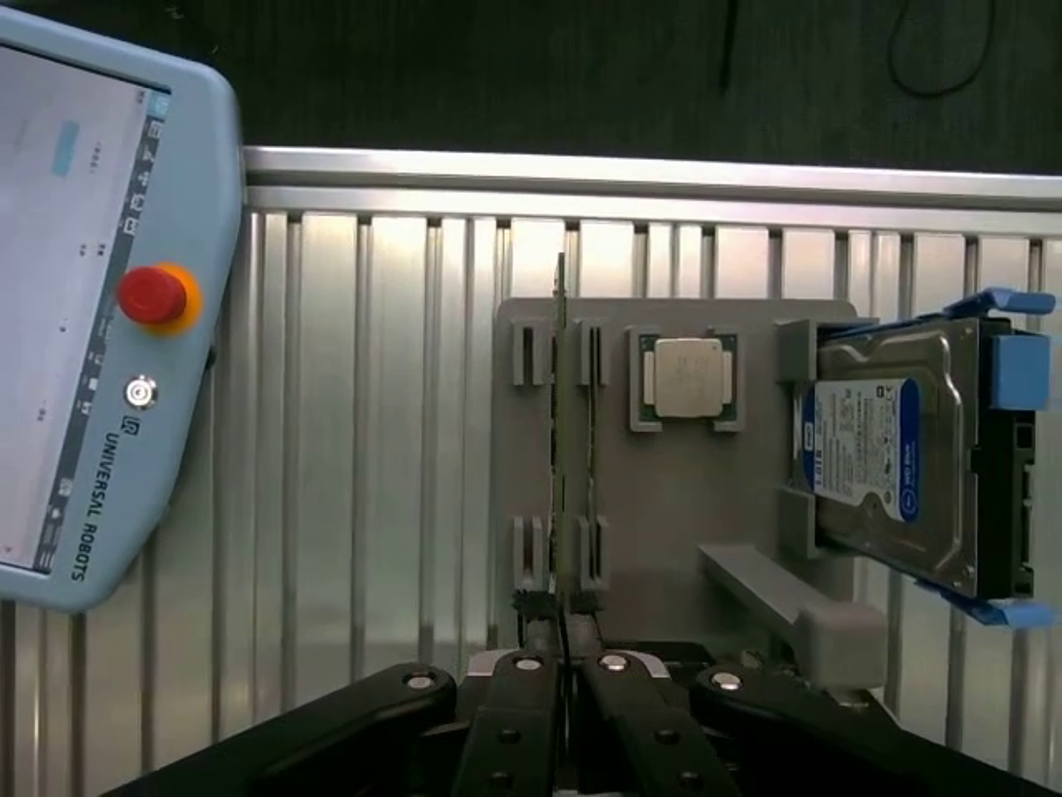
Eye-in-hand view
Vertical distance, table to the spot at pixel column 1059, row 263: 0.00 m
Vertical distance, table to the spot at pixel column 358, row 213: 0.00 m
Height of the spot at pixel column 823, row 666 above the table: 0.15 m
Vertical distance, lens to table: 0.38 m
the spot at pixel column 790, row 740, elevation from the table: 0.29 m
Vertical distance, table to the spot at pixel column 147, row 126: 0.03 m
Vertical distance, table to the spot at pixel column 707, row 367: 0.02 m
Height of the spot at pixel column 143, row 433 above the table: 0.03 m
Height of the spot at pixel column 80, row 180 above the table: 0.03 m
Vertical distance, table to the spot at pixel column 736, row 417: 0.02 m
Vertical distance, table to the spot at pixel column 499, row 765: 0.30 m
